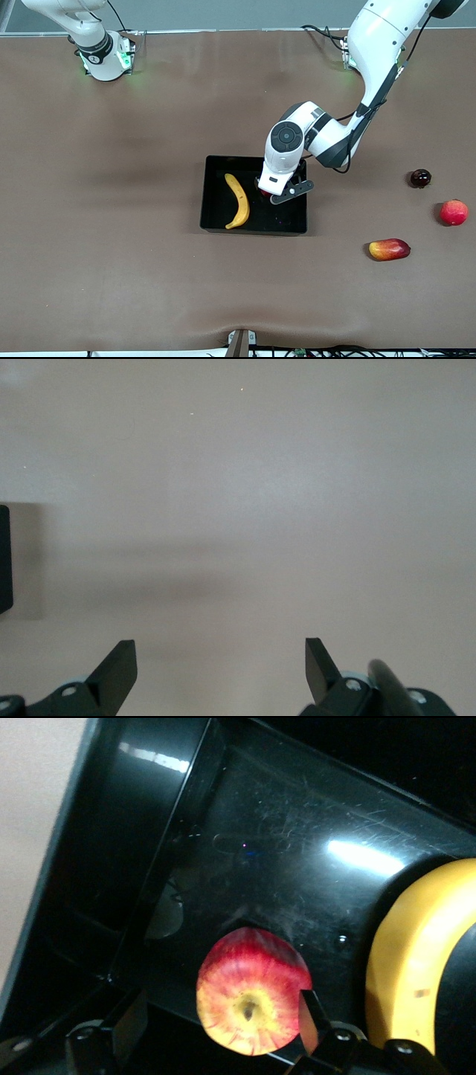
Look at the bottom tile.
Please say distance from gripper finger tip until the apple seen at (x=249, y=994).
2.4 cm in a straight line.
